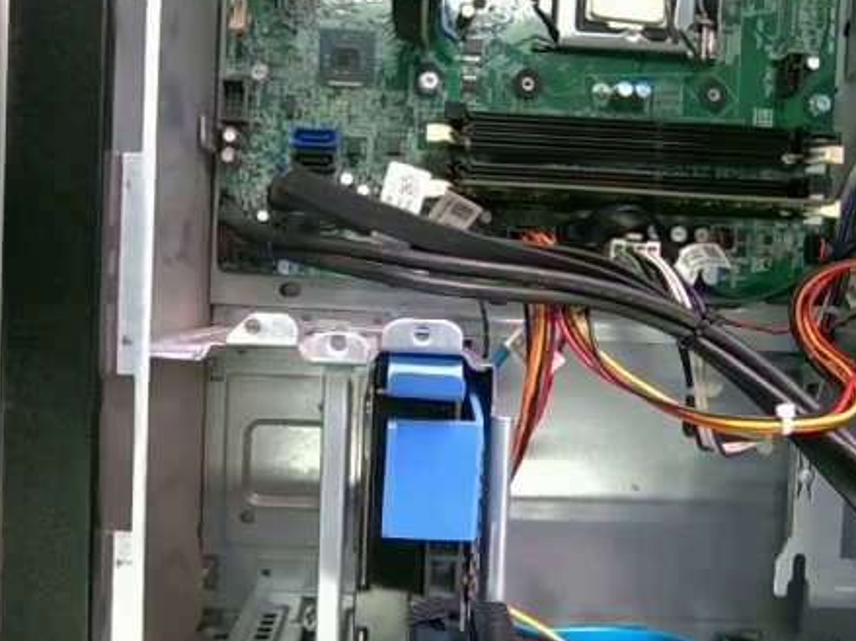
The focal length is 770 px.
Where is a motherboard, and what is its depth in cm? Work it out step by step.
Position in the image: (572, 45)
Edges: (222, 54), (836, 76)
Size in pixels = √((836 − 222)² + (76 − 54)²) = 614 px
Actual size ≈ 24.5 cm
Depth = focal length × actual size ÷ size in pixels = 770 × 24.5 ÷ 614 = 30.7 cm
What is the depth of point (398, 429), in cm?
16.5
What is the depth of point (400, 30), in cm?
26.9
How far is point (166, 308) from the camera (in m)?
0.256
